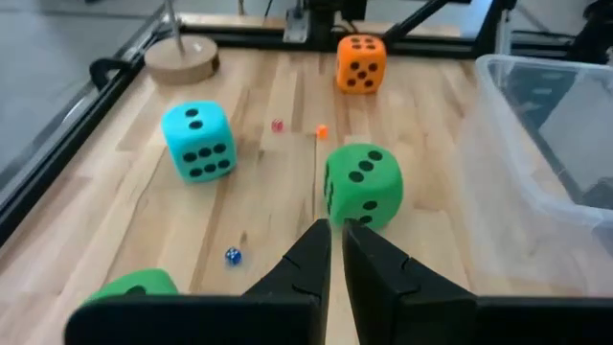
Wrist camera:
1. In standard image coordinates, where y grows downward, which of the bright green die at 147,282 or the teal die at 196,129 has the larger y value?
The bright green die
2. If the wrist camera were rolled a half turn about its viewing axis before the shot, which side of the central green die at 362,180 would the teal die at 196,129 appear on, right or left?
Right
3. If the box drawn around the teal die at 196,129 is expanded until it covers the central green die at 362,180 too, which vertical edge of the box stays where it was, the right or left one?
Left
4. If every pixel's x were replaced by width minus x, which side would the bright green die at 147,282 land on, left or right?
Right
